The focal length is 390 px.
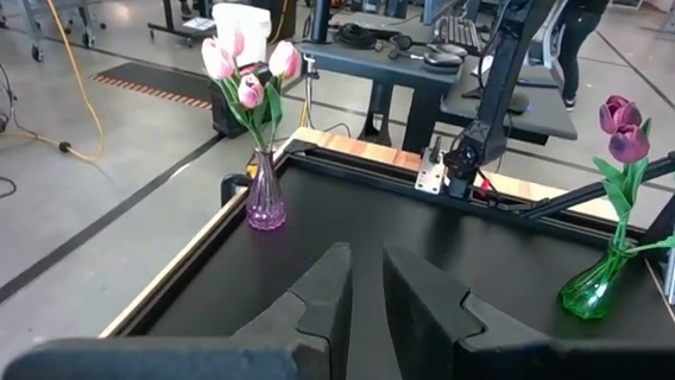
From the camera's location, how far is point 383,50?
3.678 ft

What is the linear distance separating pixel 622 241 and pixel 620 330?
0.515ft

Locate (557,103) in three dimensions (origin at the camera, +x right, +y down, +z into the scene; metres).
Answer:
(0.659, -0.258, 1.151)

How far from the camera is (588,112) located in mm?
3545

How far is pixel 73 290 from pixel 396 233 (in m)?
1.44

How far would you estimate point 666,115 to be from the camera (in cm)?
362.7

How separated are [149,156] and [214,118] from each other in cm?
47.1

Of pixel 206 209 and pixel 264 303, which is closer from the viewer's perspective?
pixel 264 303

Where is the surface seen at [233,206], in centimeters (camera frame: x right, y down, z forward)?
(-18.7, 2.9, 68.9)

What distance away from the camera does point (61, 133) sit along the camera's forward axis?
243.9 cm

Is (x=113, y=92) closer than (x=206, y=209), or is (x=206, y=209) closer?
(x=206, y=209)

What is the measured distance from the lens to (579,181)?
2.55 meters

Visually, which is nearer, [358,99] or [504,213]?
[504,213]

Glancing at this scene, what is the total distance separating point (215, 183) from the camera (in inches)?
84.91

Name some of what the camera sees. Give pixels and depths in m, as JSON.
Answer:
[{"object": "green vase", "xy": [592, 289], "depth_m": 0.556}, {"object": "purple vase", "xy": [265, 202], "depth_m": 0.644}]

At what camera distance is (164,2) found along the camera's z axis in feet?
13.30

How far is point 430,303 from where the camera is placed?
0.229ft

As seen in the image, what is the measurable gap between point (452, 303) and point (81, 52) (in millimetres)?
4512
